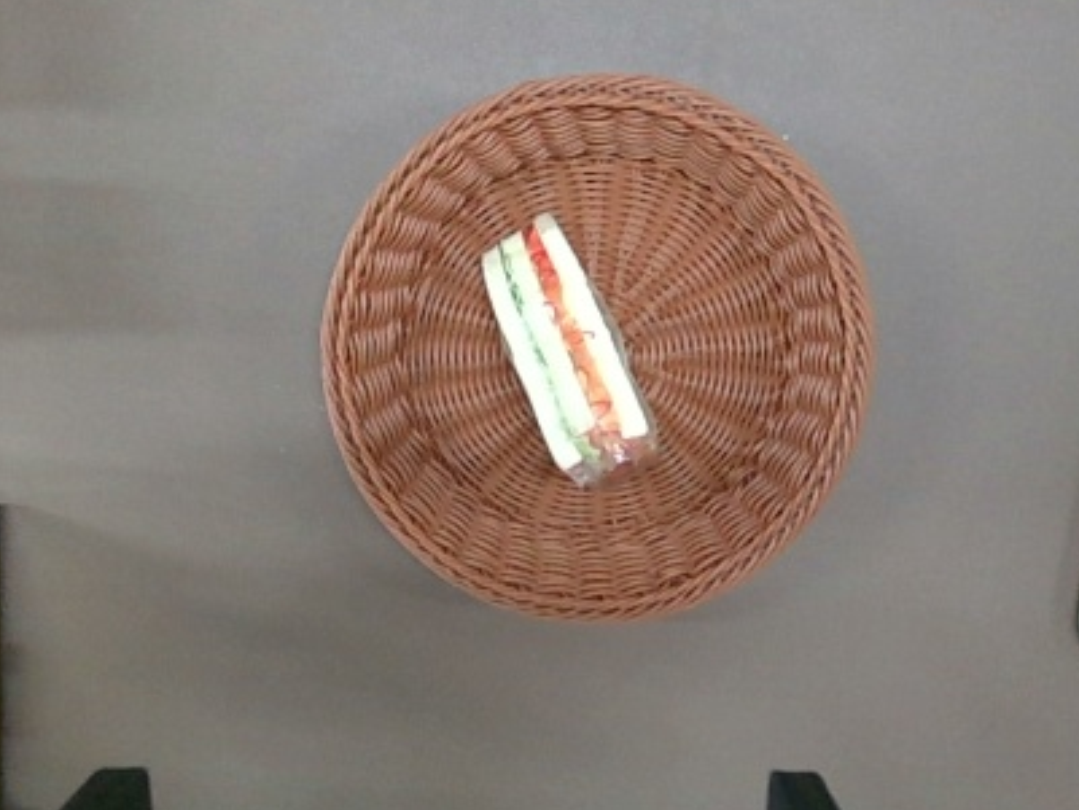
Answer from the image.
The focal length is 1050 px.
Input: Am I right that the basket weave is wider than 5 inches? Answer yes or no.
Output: yes
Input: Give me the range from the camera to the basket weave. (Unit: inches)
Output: 23.0 inches
